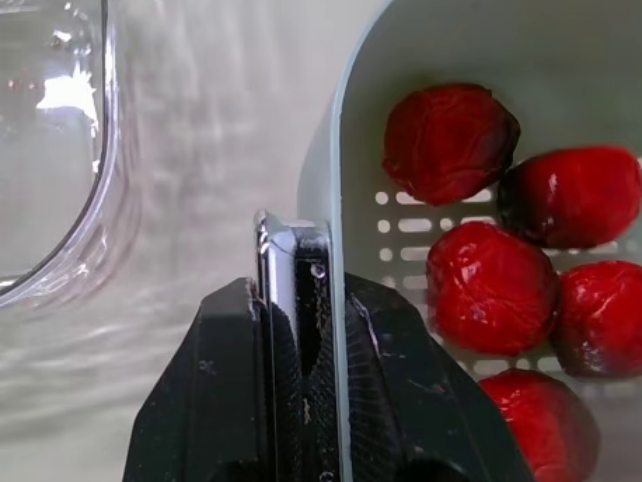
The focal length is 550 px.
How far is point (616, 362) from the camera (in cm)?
12.7
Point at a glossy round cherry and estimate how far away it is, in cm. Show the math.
Location: (450, 136)
Edge pixels: (401, 185), (494, 98)
Size in pixels = √((494 - 401)² + (185 - 98)²) = 127 px
Physical size ≈ 2.8 cm
Distance = focal length × physical size / size in pixels = 550 × 2.8 / 127 = 12.1 cm
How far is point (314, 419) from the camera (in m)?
0.07
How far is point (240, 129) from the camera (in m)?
0.19
